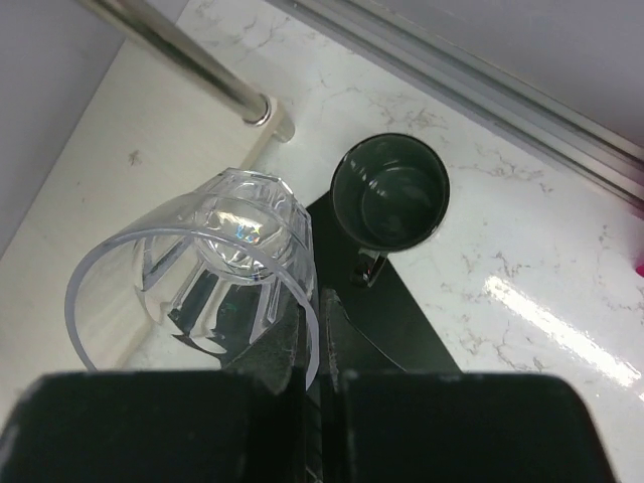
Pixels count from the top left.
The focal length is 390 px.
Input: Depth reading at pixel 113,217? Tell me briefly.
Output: It's about 40.6cm away.
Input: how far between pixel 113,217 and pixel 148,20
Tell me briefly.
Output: It comes to 24.4cm.
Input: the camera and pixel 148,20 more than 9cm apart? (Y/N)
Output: Y.
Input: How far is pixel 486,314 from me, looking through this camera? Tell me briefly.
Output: Roughly 35.1cm.
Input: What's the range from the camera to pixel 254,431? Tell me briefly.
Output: Roughly 3.7cm from the viewpoint.
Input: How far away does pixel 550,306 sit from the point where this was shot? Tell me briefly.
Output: It's about 33.5cm away.
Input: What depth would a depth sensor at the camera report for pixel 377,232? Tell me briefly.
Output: The camera is 37.3cm from pixel 377,232.
